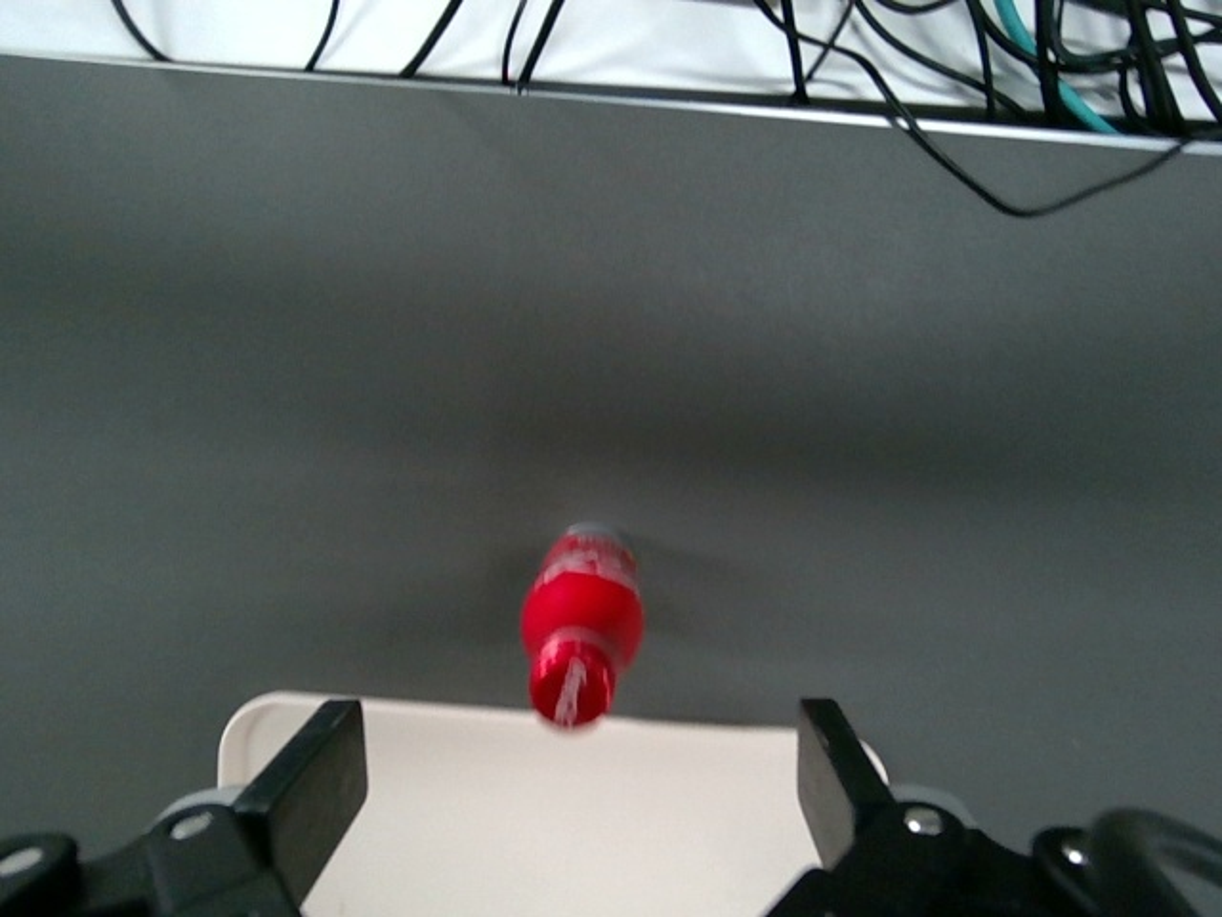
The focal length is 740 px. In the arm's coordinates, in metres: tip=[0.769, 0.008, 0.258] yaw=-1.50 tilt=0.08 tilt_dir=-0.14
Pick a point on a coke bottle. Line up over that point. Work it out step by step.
Coke bottle: at (583, 623)
Spot straight below the gripper: (592, 568)
Offset right in the picture ≈ -0.003 m
Offset up in the picture ≈ -0.015 m
Picture right, in the arm's axes = (cos(yaw), sin(yaw)) = (cos(-1.50), sin(-1.50)) = (0.071, -0.997)
Picture up, in the arm's axes = (-sin(yaw), cos(yaw)) = (0.997, 0.071)
Move = offset right × picture right + offset up × picture up = -0.003 × (0.071, -0.997) + (-0.015) × (0.997, 0.071) = (-0.015, 0.002) m
Goal = tip + move = (0.769, 0.008) + (-0.015, 0.002) = (0.754, 0.010) m
Length of the move = √((-0.015)² + 0.002²) = 0.015 m
Lined up before moving (within 0.02 m)? 0.015 < 0.02, so yes
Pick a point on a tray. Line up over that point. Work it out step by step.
Tray: at (688, 822)
Spot straight below the gripper: (592, 568)
Offset right in the picture ≈ 0.049 m
Offset up in the picture ≈ -0.171 m
Picture right, in the arm's axes = (cos(yaw), sin(yaw)) = (cos(-1.50), sin(-1.50)) = (0.071, -0.997)
Picture up, in the arm's axes = (-sin(yaw), cos(yaw)) = (0.997, 0.071)
Move = offset right × picture right + offset up × picture up = 0.049 × (0.071, -0.997) + (-0.171) × (0.997, 0.071) = (-0.167, -0.061) m
Goal = tip + move = (0.769, 0.008) + (-0.167, -0.061) = (0.602, -0.053) m
Length of the move = √((-0.167)² + (-0.061)²) = 0.178 m
Lined up before moving (within 0.02 m)? 0.178 ≥ 0.02, so no
